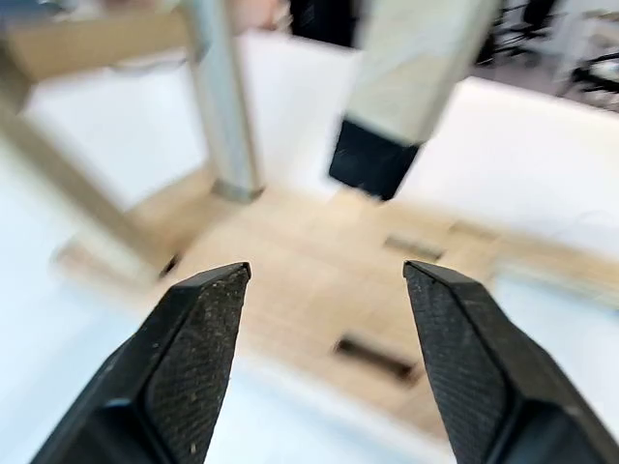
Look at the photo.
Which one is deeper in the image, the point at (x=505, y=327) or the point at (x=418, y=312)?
the point at (x=418, y=312)
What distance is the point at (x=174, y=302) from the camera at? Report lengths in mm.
about 67 mm
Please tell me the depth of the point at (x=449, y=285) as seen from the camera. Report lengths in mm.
about 72 mm
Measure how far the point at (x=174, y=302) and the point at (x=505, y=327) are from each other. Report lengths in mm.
about 71 mm
